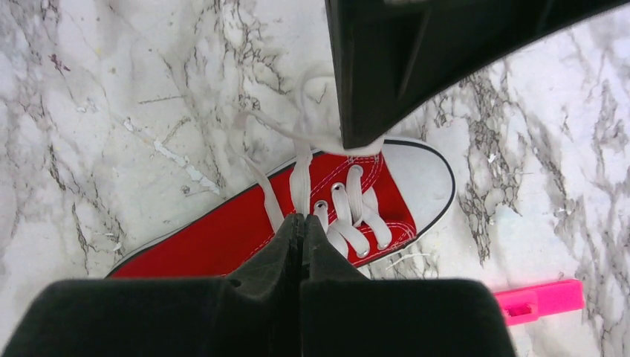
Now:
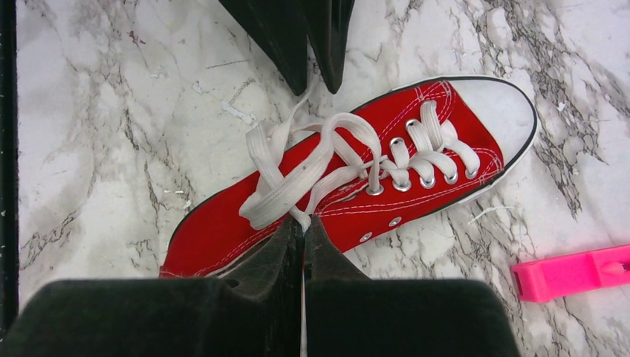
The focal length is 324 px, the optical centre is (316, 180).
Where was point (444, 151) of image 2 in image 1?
[361, 226]
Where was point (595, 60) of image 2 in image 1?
[532, 112]
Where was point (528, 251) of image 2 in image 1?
hidden
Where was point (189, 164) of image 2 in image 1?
[119, 207]
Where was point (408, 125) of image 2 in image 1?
[334, 189]
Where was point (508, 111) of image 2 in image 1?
[428, 184]
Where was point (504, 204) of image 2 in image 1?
[421, 251]
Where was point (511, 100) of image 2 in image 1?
[433, 172]
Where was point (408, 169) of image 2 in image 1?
hidden
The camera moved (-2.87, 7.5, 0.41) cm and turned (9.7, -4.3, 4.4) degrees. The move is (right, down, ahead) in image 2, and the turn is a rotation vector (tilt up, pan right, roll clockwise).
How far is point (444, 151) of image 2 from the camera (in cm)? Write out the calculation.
Same point in image 1: (361, 226)
Lens distortion: small
With the camera's turn undone = (361, 226) rotated by (-9.7, 4.3, -4.4) degrees = (394, 280)
Parallax in y = 280 - 151 = 129 px
Pixels from centre = 280 - 180 = 100 px
Depth = (focal length * move down - pixels from centre * move ahead) / parallax = (324 * 7.5 - 100 * 0.41) / 129 = (2430 - 41) / 129 = 2389 / 129 = 18.5 cm
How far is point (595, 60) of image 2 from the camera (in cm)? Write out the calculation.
Same point in image 1: (532, 112)
Lens distortion: small
With the camera's turn undone = (532, 112) rotated by (-9.7, 4.3, -4.4) degrees = (559, 148)
Parallax in y = 148 - 60 = 88 px
Pixels from centre = 148 - 180 = -32 px
Depth = (focal length * move down - pixels from centre * move ahead) / parallax = (324 * 7.5 - (-32) * 0.41) / 88 = (2430 - (-13.12)) / 88 = 2443.12 / 88 = 27.8 cm
